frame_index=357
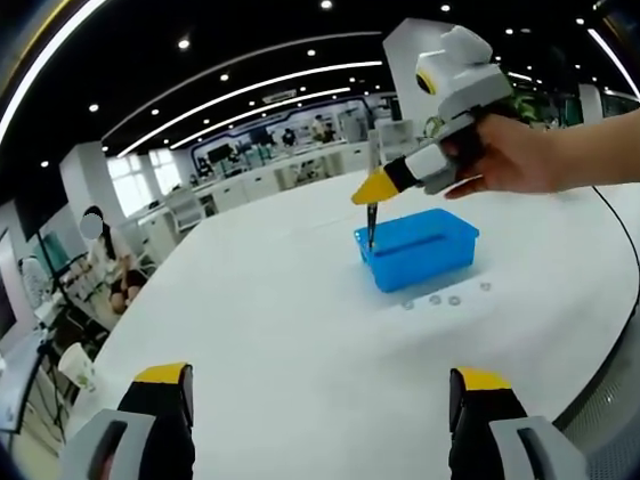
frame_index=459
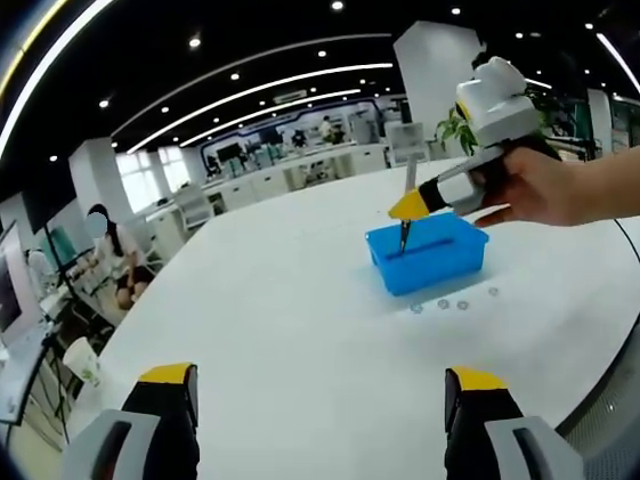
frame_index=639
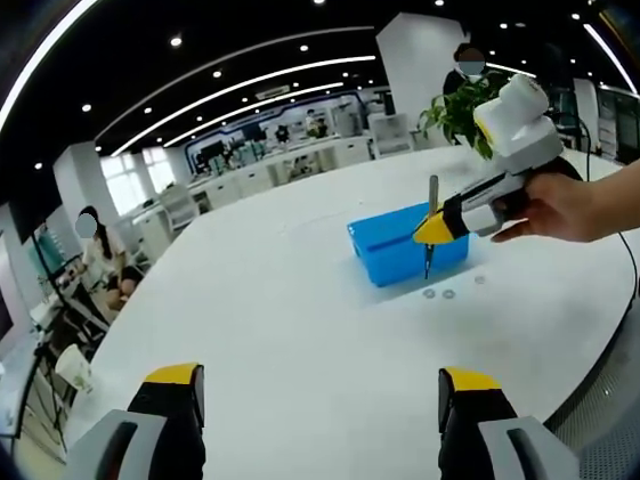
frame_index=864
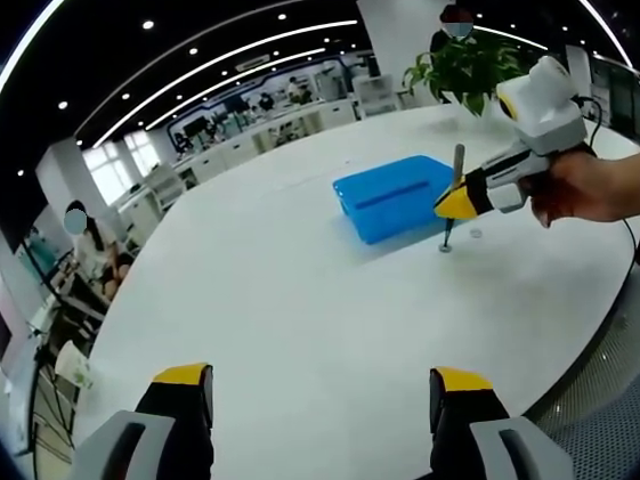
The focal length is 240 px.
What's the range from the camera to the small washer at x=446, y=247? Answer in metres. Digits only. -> 0.26
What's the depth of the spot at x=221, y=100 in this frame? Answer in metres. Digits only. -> 4.36
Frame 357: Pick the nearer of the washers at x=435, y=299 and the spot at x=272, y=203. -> washers at x=435, y=299
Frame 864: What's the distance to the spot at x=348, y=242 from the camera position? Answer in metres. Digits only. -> 0.32
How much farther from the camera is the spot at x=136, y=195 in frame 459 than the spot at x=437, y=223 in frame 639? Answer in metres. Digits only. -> 3.75
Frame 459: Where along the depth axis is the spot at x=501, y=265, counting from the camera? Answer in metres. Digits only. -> 0.29
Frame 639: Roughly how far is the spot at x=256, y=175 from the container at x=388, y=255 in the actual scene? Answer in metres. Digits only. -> 2.53
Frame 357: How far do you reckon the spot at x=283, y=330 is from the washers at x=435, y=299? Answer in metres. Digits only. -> 0.20
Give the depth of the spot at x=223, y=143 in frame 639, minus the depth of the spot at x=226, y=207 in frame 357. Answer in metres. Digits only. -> 2.13
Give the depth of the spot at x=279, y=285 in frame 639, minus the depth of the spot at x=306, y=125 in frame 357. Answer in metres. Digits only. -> -4.61
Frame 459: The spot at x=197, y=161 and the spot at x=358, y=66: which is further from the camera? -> spot at x=197, y=161
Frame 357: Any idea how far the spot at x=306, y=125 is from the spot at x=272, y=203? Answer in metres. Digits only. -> 4.73
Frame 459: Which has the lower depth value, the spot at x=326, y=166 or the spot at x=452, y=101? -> spot at x=452, y=101
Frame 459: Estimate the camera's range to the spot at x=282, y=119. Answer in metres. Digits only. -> 5.01
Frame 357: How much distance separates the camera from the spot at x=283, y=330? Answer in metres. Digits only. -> 0.30
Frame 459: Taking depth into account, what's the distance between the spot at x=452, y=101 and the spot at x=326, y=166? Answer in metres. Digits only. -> 2.49
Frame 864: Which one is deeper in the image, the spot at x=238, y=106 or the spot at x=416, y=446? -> spot at x=238, y=106
